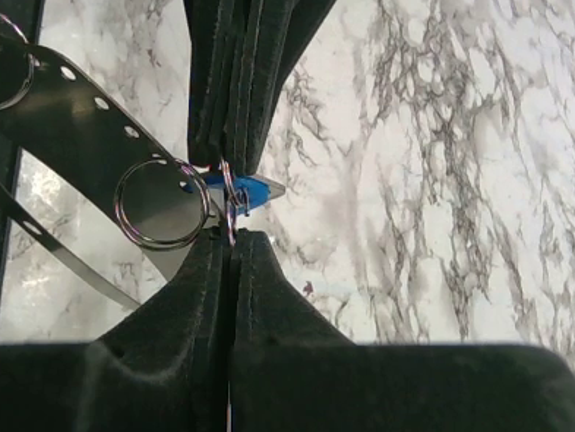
What depth does the camera see the spot at (31, 290) at?
A) 0.091 m B) 0.317 m C) 0.170 m D) 0.592 m
Answer:
B
Can you tell how far the spot at (547, 129) is from the camera?
A) 5.408 m B) 1.356 m C) 2.708 m D) 0.679 m
Answer:
D
Relative to the camera, is the spot at (136, 172) farther off than the spot at (465, 38)?
A) No B) Yes
Answer:
A
Would you say the spot at (388, 305) is behind the spot at (523, 220), depth-wise, from the camera's view?
A) No B) Yes
Answer:
A
Depth reading at the spot at (151, 303)?
A) 0.055 m B) 0.032 m C) 0.018 m D) 0.095 m
Answer:
D
